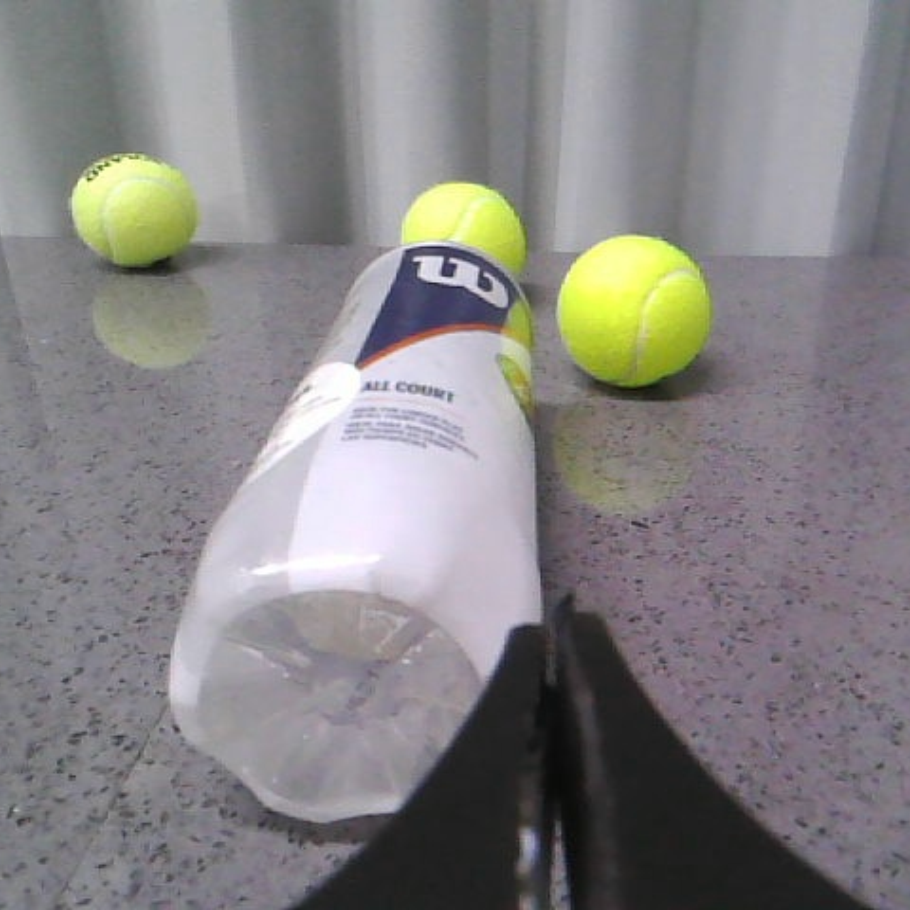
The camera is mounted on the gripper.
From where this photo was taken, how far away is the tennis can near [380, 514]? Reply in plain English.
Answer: Around 18.3 cm.
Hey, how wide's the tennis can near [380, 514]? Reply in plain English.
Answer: About 7.4 cm across.
